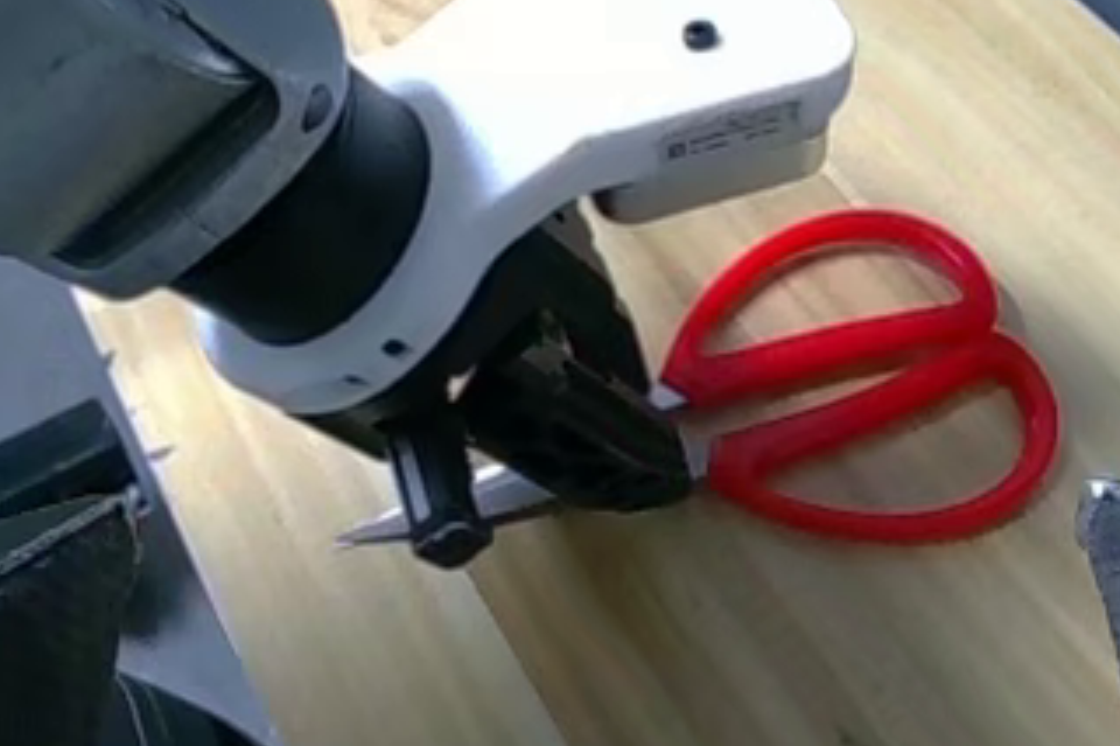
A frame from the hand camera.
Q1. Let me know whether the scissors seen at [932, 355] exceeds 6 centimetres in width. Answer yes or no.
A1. yes

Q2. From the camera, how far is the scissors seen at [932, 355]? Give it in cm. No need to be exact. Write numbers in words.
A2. thirty-four centimetres

